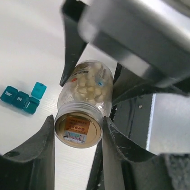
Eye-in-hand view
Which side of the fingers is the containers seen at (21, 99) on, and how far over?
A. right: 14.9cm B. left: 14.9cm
B.
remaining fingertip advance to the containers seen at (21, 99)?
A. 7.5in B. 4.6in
A.
